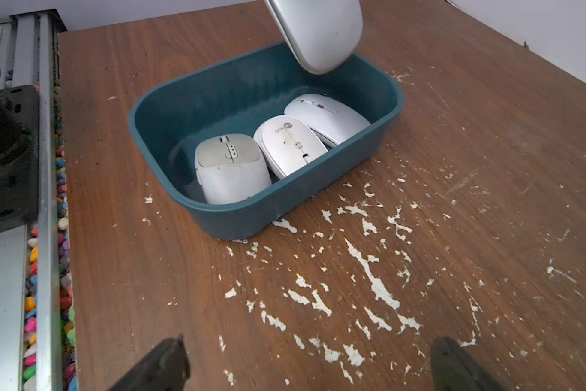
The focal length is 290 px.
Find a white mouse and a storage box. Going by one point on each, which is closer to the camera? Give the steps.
White mouse: at (231, 168), depth ≈ 25.0 cm
Storage box: at (220, 100), depth ≈ 31.5 cm
Comparison: 25.0 < 31.5
Closer to the camera: white mouse
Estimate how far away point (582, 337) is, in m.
0.230
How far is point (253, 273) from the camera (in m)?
0.243
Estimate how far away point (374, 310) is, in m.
0.232
